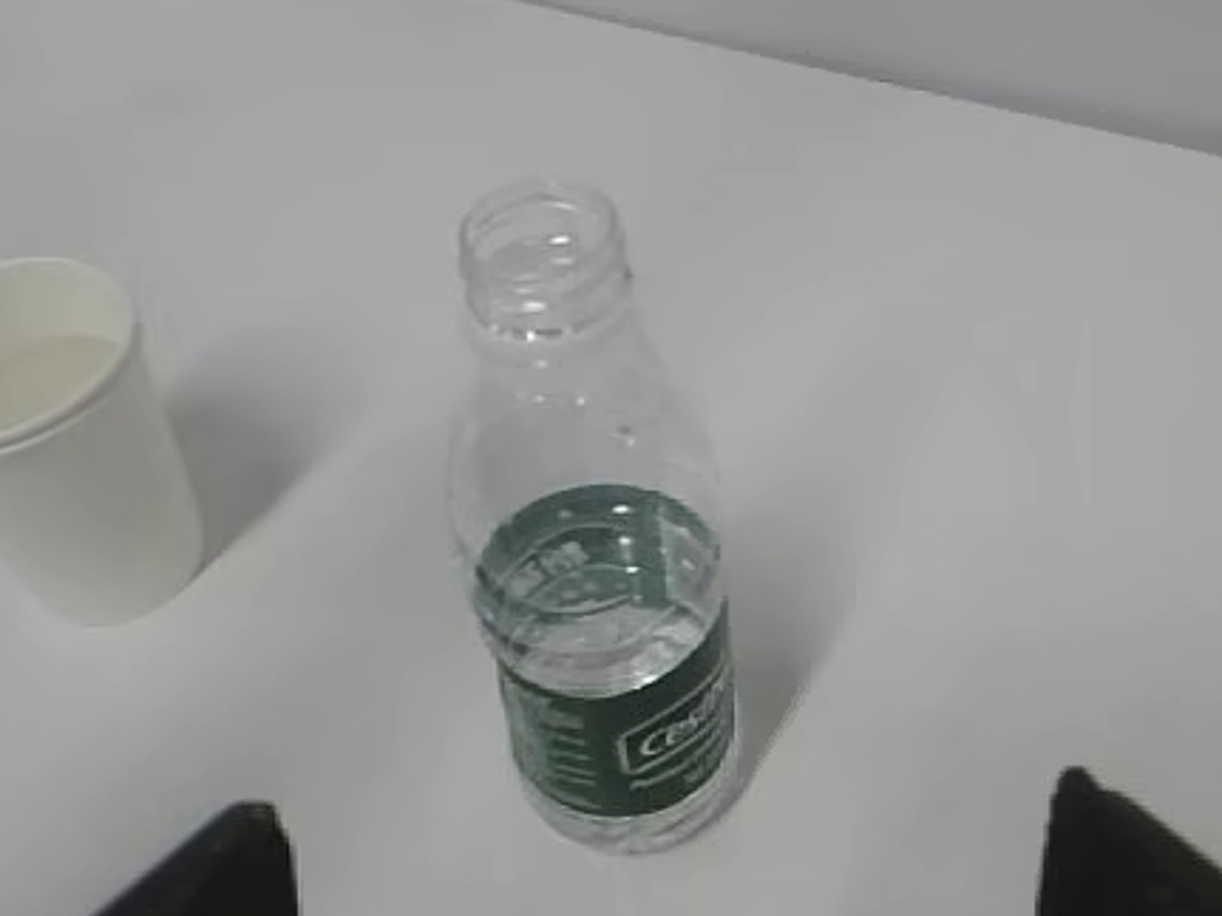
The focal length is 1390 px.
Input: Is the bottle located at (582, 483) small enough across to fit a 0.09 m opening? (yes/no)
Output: Yes.
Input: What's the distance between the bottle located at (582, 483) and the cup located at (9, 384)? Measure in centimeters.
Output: 20.5
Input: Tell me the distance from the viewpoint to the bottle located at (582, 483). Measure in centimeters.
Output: 26.4
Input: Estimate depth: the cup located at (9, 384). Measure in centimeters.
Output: 38.1
